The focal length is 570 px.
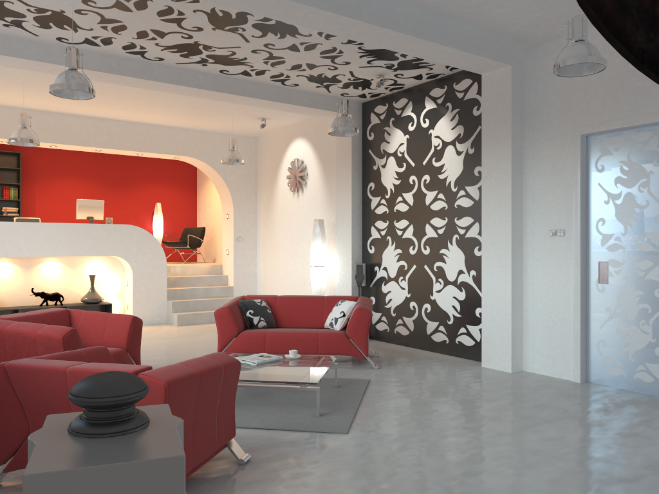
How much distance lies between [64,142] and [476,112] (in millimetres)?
6478

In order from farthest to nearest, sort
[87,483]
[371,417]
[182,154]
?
[182,154], [371,417], [87,483]

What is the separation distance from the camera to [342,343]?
6.31 m

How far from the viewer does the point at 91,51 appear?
627 cm

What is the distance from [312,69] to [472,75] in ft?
6.29

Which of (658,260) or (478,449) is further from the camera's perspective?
(658,260)

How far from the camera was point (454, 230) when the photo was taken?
23.1 ft

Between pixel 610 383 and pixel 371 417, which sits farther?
pixel 610 383

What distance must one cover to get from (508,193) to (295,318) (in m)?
2.88

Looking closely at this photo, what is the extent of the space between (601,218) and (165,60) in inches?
198

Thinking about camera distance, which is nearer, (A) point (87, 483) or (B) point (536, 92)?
(A) point (87, 483)

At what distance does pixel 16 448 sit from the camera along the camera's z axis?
3.10 m

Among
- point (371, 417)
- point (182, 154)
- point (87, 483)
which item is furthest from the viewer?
point (182, 154)

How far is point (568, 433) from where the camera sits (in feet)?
13.5

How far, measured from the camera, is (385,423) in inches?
172

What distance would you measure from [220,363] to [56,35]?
427 centimetres

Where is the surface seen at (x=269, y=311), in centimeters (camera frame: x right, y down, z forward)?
(-72, 78, 693)

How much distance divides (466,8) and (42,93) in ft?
19.6

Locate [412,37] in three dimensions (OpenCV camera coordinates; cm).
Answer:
(77, -195, 530)

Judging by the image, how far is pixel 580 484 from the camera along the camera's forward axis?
3.26 m

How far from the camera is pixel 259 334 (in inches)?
252

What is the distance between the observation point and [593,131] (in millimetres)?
5558

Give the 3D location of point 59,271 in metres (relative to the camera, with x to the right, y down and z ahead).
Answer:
(-4.52, 0.40, 9.56)
